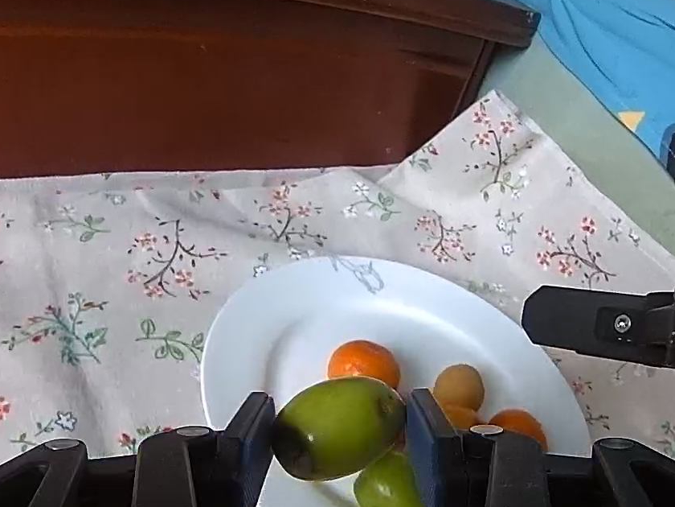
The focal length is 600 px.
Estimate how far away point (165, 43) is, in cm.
30.7
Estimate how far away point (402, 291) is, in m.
0.35
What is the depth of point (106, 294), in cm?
28.9
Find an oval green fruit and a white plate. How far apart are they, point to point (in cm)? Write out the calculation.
Oval green fruit: pixel (336, 426), depth ≈ 14.0 cm
White plate: pixel (273, 338), depth ≈ 29.5 cm
Offset across the image ≈ 3.3 cm
Depth offset = 29.5 - 14.0 = 15.5 cm
Total distance = sqrt(offset across the image^2 + depth offset^2) = sqrt(3.3^2 + 15.5^2) = 15.8 cm
